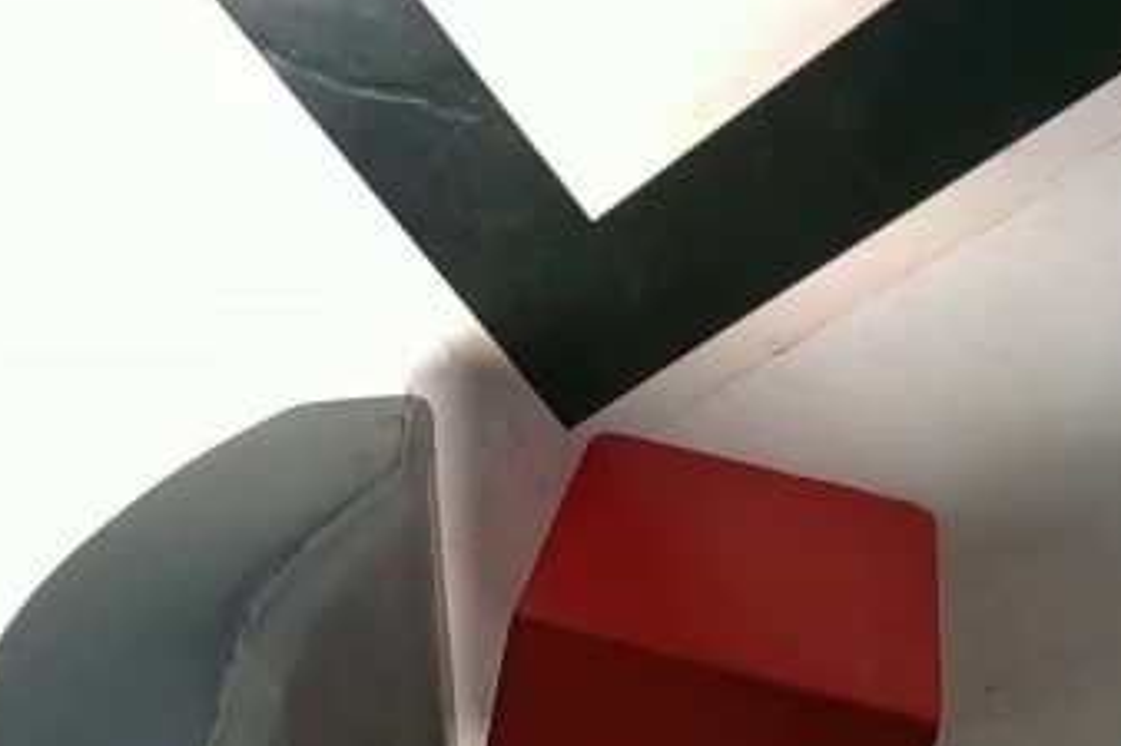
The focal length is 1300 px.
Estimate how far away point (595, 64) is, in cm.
13.4
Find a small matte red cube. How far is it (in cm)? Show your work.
Position in the image: (714, 694)
Edges: (502, 661), (932, 742)
Apparent size = √((932 - 502)² + (742 - 661)²) = 438 px
Physical size ≈ 3.9 cm
Distance = focal length · physical size / apparent size = 1300 · 3.9 / 438 = 11.6 cm
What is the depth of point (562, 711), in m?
0.123
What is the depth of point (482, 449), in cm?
16.0
